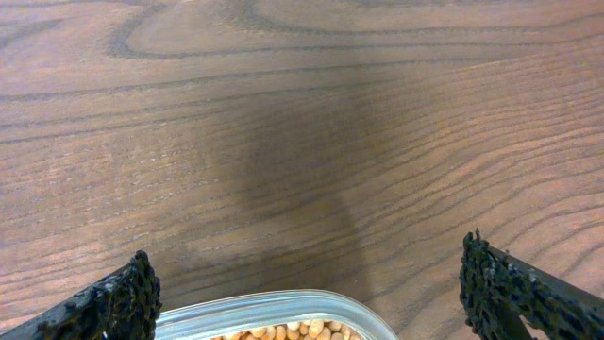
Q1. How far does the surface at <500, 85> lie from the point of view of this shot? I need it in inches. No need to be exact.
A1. approx. 10 in

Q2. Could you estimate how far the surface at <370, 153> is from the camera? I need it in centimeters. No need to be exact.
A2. approx. 22 cm

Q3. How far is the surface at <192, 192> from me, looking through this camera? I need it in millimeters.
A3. approx. 204 mm

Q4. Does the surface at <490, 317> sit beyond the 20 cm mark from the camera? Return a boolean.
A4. false

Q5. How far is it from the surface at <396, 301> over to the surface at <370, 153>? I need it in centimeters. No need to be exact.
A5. approx. 10 cm

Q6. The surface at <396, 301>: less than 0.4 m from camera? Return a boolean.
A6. true

